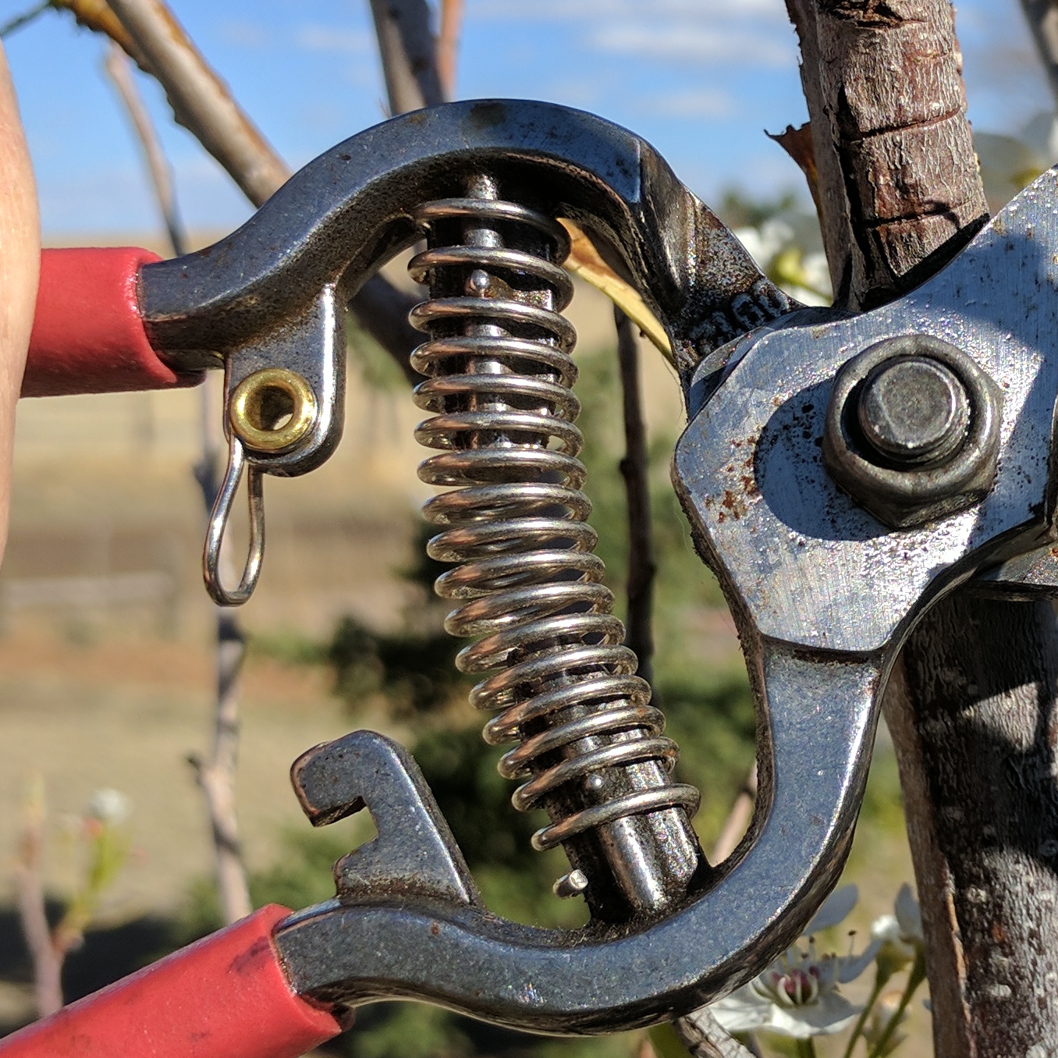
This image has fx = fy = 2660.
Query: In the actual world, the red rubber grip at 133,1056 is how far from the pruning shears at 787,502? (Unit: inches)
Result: 3 inches
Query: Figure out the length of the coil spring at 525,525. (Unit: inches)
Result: 2 inches
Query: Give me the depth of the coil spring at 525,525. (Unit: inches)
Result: 8 inches
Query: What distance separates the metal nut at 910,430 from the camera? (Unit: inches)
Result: 8 inches
